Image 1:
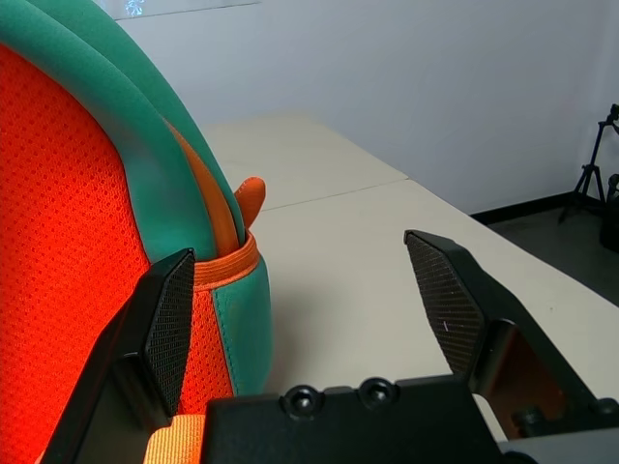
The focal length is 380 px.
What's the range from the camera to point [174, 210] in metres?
0.157 m
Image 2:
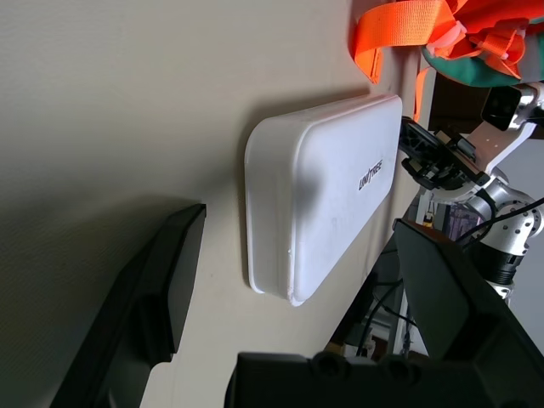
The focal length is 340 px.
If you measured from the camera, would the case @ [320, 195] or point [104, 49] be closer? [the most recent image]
Point [104, 49]
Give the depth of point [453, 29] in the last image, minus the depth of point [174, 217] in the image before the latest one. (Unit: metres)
0.089 m
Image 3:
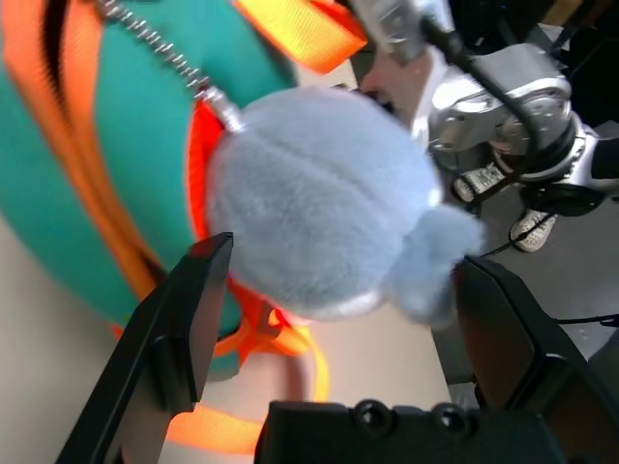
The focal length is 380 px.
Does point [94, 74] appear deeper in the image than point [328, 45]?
Nope
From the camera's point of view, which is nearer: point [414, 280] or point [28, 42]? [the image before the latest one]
Point [28, 42]
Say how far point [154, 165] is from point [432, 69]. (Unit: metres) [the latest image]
0.133 m
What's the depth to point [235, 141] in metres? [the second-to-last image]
0.139 m
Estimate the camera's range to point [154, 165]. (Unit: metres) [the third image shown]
0.118 m
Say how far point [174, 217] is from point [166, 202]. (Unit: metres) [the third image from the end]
0.007 m
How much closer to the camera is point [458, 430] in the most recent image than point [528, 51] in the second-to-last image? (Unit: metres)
0.221 m
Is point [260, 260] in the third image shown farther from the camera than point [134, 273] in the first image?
Nope
